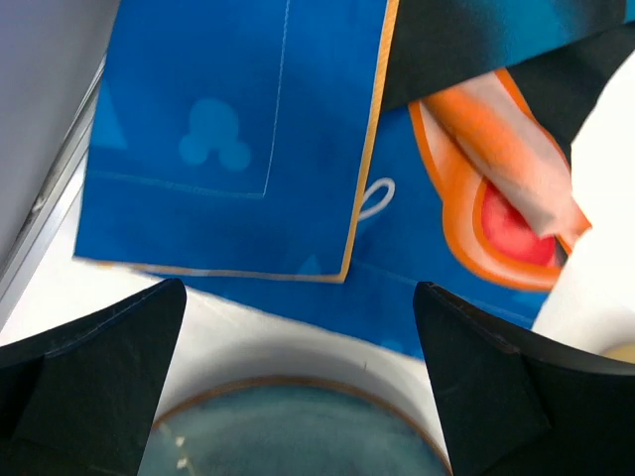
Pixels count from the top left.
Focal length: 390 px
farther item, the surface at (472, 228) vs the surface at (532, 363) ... the surface at (472, 228)
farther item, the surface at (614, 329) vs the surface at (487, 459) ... the surface at (614, 329)
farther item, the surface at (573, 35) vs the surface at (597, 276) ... the surface at (597, 276)
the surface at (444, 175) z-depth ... 20.8 cm
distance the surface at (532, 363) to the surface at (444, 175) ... 15.3 cm
